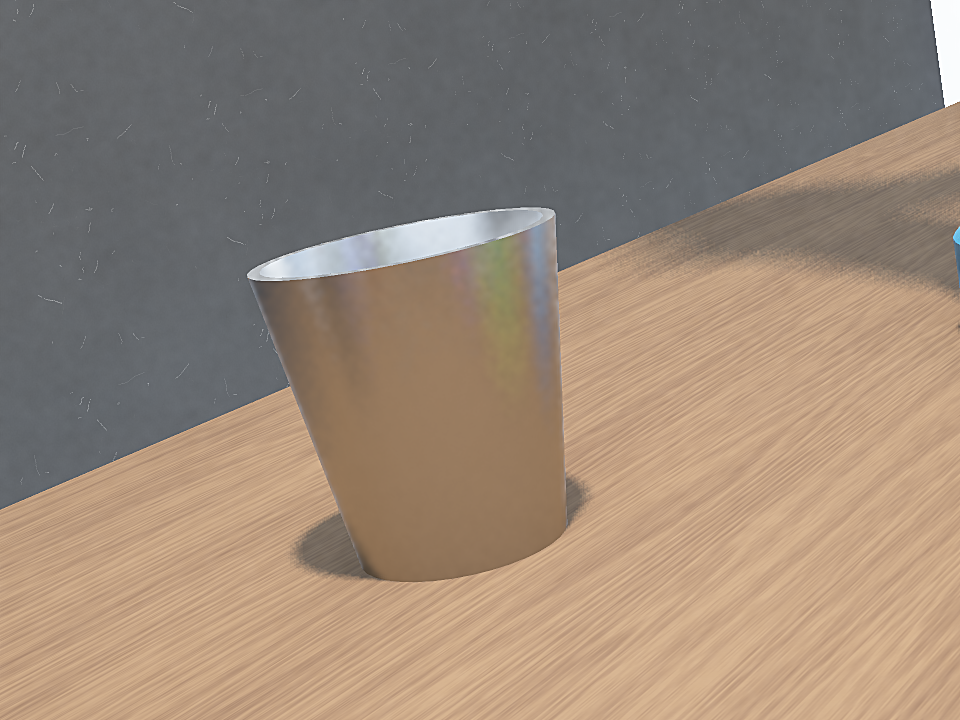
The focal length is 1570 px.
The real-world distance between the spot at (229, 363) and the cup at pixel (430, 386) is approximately 38.9 cm.
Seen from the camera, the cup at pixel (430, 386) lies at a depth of 34.6 cm.
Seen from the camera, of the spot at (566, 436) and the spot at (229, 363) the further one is the spot at (229, 363).
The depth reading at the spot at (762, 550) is 34.1 cm.
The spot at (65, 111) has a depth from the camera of 65.3 cm.
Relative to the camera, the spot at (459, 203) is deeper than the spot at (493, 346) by 50.7 cm.
